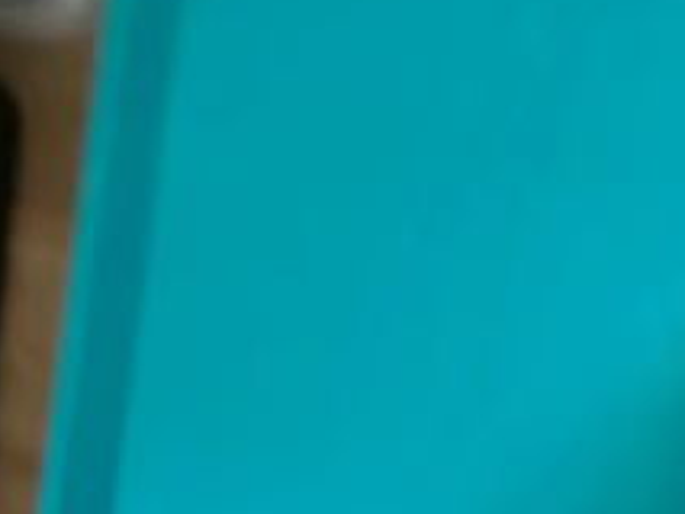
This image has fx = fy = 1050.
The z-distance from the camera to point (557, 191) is 26.3 cm.
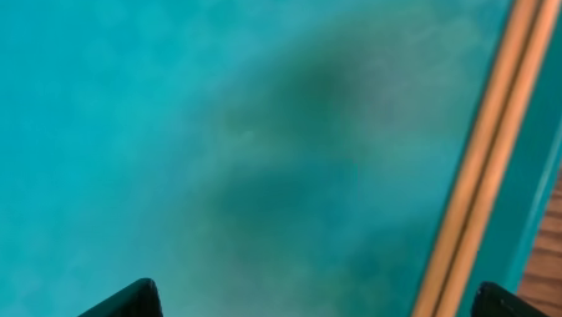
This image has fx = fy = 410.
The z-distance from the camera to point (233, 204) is 16.7 cm.
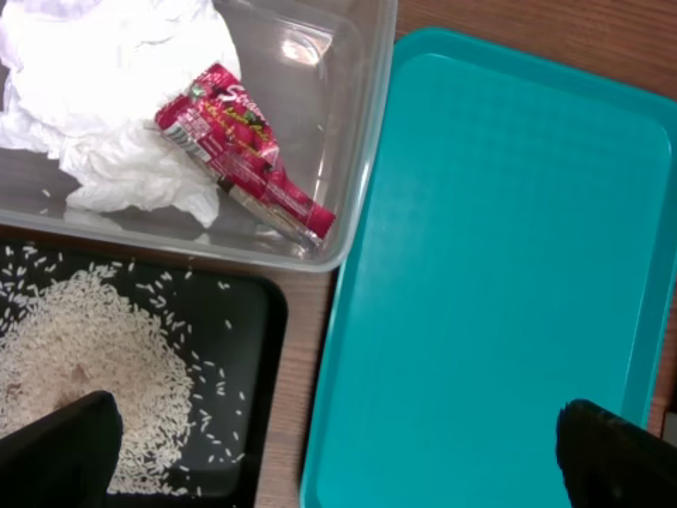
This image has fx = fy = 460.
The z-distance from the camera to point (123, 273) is 32.3 cm.
